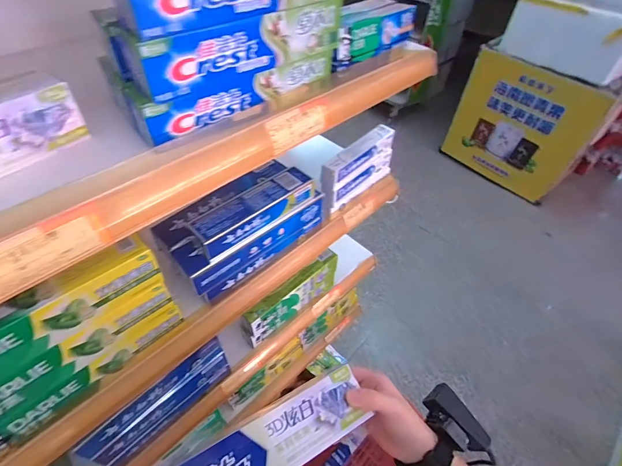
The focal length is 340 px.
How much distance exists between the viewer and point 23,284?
25.3 centimetres

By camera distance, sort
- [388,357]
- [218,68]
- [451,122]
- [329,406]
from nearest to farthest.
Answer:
[218,68] < [329,406] < [388,357] < [451,122]

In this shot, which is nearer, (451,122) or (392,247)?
(392,247)

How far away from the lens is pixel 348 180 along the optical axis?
58.3 centimetres

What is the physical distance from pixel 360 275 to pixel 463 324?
1.189m

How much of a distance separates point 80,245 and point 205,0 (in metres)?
0.214

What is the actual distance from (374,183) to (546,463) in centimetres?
129.0

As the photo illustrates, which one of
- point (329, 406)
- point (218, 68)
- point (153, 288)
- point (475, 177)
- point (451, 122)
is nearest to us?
point (218, 68)

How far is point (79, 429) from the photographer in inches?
16.85

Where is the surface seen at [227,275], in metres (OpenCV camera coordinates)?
(-0.116, 0.060, 0.472)

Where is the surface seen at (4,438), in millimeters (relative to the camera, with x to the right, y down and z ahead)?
(-310, 208, 346)

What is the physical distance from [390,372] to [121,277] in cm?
144.6

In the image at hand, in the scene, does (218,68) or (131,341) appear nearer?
(218,68)

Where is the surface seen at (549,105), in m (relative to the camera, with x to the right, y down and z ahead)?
(1.292, -0.689, 1.845)

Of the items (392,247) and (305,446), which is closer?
(305,446)

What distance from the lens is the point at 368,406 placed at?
0.343 meters

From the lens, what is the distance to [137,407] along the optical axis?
0.504m

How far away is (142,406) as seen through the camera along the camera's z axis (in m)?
0.510

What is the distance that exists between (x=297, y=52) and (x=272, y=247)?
0.878 ft

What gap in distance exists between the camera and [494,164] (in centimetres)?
230.3

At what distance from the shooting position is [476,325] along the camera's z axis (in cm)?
177.2

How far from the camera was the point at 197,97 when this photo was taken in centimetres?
30.6

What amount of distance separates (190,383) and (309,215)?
0.353 meters
